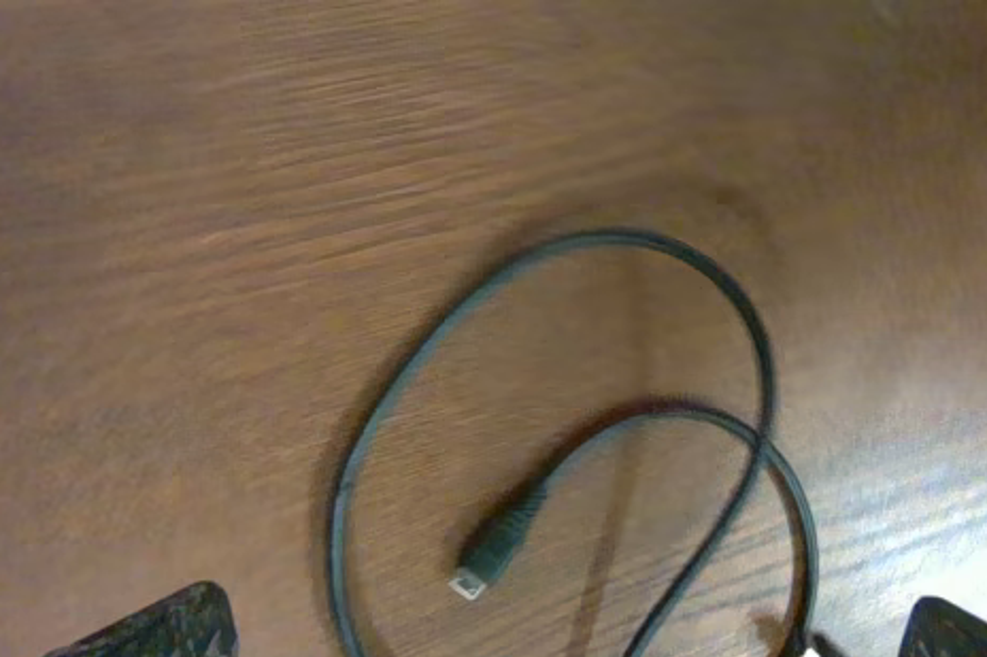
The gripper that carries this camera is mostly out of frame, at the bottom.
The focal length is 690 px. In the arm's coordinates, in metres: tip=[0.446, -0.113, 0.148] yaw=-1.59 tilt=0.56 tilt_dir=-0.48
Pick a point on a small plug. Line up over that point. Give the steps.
Small plug: pixel (498, 538)
Where the gripper would land: (461, 494)
Error right in the image ≈ 0.013 m
Error up in the image ≈ -0.016 m
Image right, in the arm's axes = (cos(yaw), sin(yaw)) = (cos(-1.59), sin(-1.59)) = (-0.019, -1.000)
Image up, in the arm's axes = (-sin(yaw), cos(yaw)) = (1.000, -0.019)
Move = error right × image right + error up × image up = 0.013 × (-0.019, -1.000) + (-0.016) × (1.000, -0.019) = (-0.016, -0.013) m
Target = tip + move = (0.446, -0.113) + (-0.016, -0.013) = (0.430, -0.126) m
Length of the move = √((-0.016)² + (-0.013)²) = 0.021 m
Lined up to begin with (within 0.02 m)? 0.021 ≥ 0.02, so no
